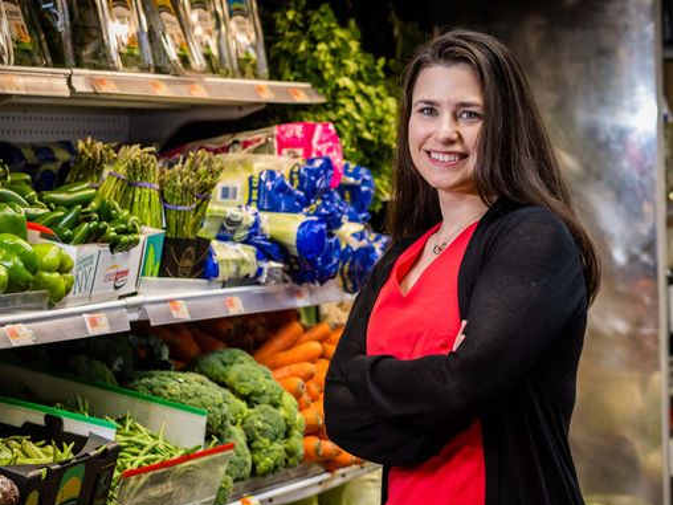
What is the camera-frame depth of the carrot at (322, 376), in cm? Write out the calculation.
Edges: (326, 359), (318, 390)
Real size across the view ≈ 10.8 cm
Size in pixels = sqrt((326 - 318)^2 + (390 - 359)^2) = 32 px
Focal length ≈ 1080 px
Depth = focal length * real size / size in pixels = 1080 * 10.8 / 32 = 364.5 cm
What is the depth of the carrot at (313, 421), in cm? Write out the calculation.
Edges: (312, 407), (312, 434)
Real size across the view ≈ 8.6 cm
Size in pixels = 434 - 407 = 27 px
Depth = focal length * real size / size in pixels = 1080 * 8.6 / 27 = 344.0 cm
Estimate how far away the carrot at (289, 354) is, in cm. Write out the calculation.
Edges: (263, 362), (323, 349)
Real size across the view ≈ 20.2 cm
Size in pixels = sqrt((323 - 263)^2 + (362 - 349)^2) = 61 px
Depth = focal length * real size / size in pixels = 1080 * 20.2 / 61 = 357.6 cm
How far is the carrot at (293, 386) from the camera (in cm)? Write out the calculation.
Edges: (278, 379), (300, 396)
Real size across the view ≈ 8.9 cm
Size in pixels = sqrt((300 - 278)^2 + (396 - 379)^2) = 28 px
Depth = focal length * real size / size in pixels = 1080 * 8.9 / 28 = 343.3 cm
